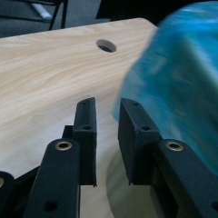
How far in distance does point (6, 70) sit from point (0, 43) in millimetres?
72

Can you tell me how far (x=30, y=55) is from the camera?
351 mm

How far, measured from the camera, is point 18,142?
0.793 ft

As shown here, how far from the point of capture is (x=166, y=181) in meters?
0.065

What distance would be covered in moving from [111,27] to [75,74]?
0.236 m

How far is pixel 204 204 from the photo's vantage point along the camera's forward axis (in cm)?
4.9

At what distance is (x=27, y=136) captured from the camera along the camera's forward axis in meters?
0.251

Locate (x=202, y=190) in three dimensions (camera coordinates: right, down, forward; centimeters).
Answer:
(2.4, 2.1, 5.3)

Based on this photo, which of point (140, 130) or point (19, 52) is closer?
point (140, 130)

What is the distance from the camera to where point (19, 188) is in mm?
59

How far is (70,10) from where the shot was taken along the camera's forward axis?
1.788 m

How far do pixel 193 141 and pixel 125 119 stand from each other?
42 millimetres

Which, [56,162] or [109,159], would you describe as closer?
[56,162]

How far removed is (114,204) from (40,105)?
0.170 m

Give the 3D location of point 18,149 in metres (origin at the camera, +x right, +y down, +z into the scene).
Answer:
(-0.113, 0.051, 0.236)

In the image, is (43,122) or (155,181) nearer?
(155,181)

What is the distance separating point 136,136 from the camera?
0.078m
